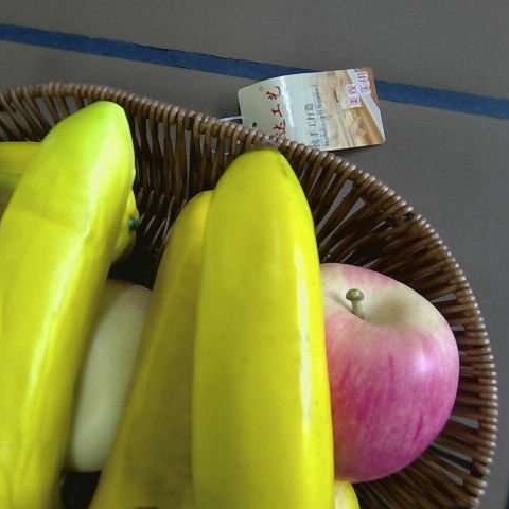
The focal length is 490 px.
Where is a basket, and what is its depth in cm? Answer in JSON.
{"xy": [369, 227], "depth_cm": 22.3}
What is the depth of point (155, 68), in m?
0.27
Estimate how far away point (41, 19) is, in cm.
28.4
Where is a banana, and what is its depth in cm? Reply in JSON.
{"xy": [263, 423], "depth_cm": 12.9}
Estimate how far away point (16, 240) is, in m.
0.16
